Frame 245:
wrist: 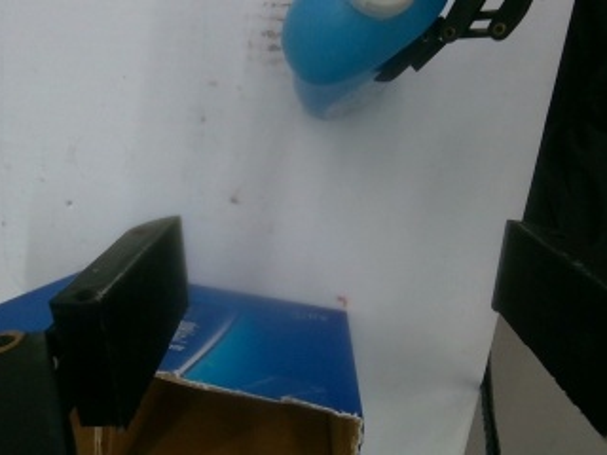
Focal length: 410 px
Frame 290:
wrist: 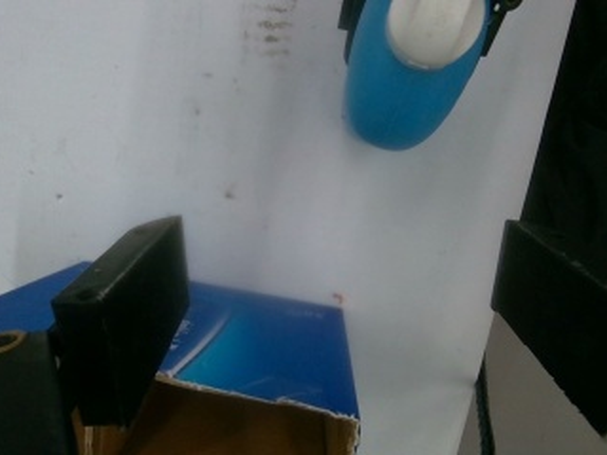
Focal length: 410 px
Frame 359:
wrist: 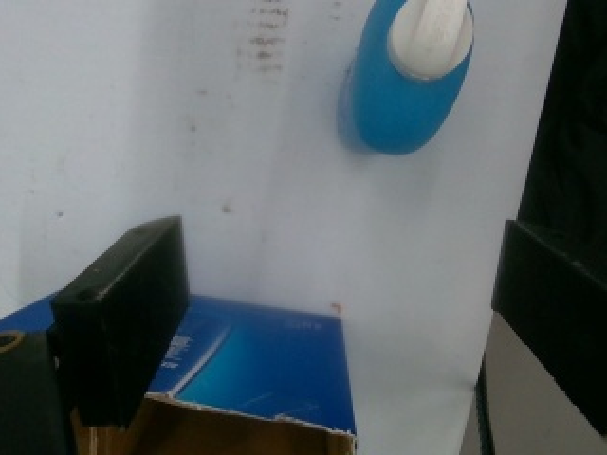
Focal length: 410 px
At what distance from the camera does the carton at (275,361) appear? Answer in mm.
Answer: 290
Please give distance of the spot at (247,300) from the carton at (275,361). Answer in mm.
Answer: 106
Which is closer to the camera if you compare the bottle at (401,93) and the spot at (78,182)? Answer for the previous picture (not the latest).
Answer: bottle at (401,93)
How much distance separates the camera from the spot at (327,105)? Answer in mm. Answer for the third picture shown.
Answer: 351
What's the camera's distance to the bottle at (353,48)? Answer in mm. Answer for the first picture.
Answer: 188
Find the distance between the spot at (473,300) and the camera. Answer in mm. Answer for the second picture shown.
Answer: 380
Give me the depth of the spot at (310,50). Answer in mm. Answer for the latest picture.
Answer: 343
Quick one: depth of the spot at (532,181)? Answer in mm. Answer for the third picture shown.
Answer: 469
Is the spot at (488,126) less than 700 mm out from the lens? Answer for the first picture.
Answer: yes
